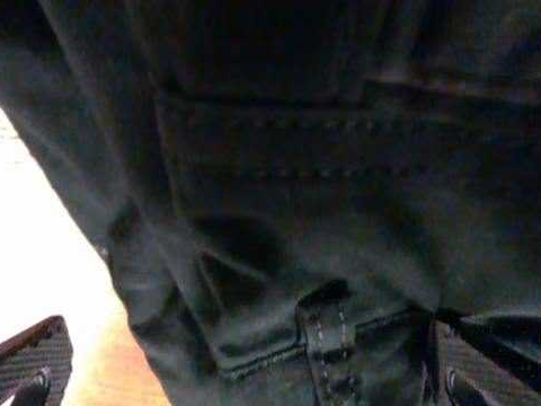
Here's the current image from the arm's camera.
(1) Does the point at (x=112, y=364) or the point at (x=327, y=243) sit farther from the camera?
Solution: the point at (x=112, y=364)
(2) How far away from the viewer does the point at (x=291, y=194) sit?
Solution: It's roughly 75 millimetres from the lens.
(3) camera to the point at (x=477, y=309) distance pls
Solution: The point at (x=477, y=309) sits about 92 millimetres away.
(4) Which one is farther, camera-wise: the point at (x=97, y=316) or the point at (x=296, y=317)?
Solution: The point at (x=97, y=316) is farther.
(5) At what distance from the camera does the point at (x=513, y=268) appear?
Solution: Around 84 millimetres.
(6) Distance from the point at (x=291, y=194) to the point at (x=296, y=317)?
Solution: Around 33 millimetres.
